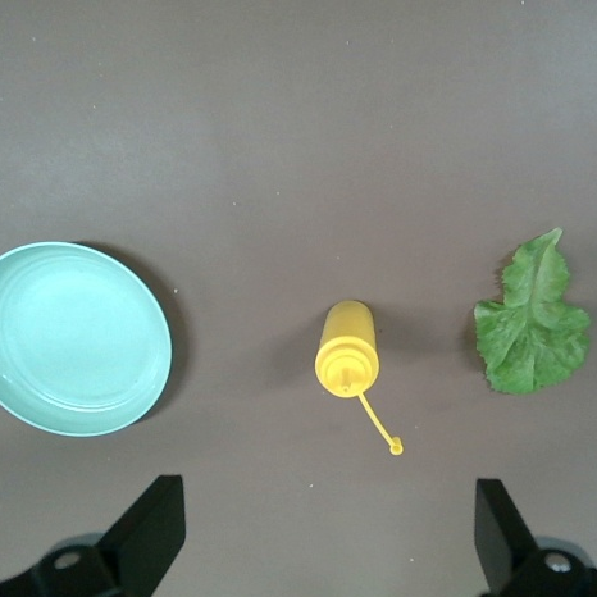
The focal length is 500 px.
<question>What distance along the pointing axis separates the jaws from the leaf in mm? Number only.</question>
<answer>337</answer>
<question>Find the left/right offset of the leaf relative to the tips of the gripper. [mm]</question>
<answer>right 183</answer>
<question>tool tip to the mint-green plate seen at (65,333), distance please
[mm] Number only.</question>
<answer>443</answer>
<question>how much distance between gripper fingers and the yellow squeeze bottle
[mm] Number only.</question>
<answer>195</answer>
